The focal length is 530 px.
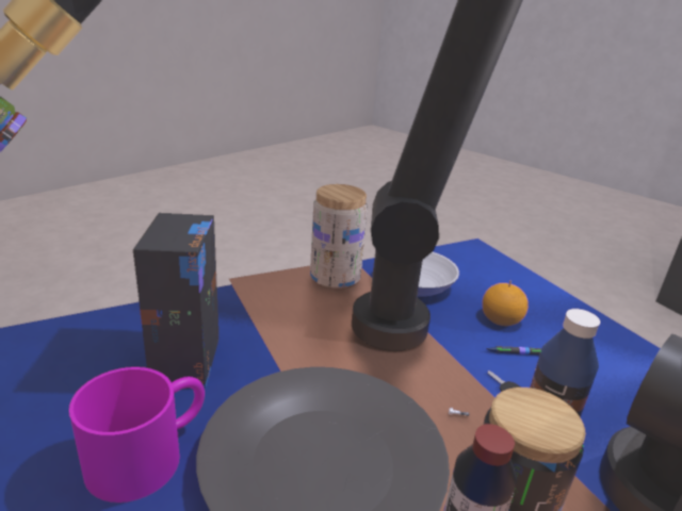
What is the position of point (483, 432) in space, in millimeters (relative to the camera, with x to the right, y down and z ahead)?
(112, 140, 415)

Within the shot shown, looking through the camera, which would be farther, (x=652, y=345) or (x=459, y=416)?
(x=652, y=345)

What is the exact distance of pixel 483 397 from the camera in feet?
2.052

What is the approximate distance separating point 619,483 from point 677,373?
0.125 metres

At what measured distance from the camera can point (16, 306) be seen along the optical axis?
1773 millimetres

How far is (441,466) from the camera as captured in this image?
1.645 feet

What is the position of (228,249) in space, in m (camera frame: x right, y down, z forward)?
(-0.482, -0.025, 2.254)

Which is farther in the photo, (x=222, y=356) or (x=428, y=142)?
(x=222, y=356)

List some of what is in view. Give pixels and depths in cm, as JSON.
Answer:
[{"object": "plate", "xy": [322, 446], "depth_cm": 53.6}, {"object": "box", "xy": [178, 295], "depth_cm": 54.7}, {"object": "bottle", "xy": [484, 473], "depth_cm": 40.6}, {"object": "mug", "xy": [136, 449], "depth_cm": 44.8}]

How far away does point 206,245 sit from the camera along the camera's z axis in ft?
1.867

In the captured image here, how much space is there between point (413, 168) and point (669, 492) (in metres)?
0.401

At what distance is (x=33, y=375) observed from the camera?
1.986ft

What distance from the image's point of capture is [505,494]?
40.7 cm

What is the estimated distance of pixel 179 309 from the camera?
555 millimetres

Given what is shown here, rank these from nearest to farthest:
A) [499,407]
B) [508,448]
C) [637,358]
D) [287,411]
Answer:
[508,448] → [499,407] → [287,411] → [637,358]

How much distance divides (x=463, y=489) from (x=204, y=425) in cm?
27.9

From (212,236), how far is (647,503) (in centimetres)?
50.5

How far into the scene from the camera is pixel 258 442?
21.06 inches
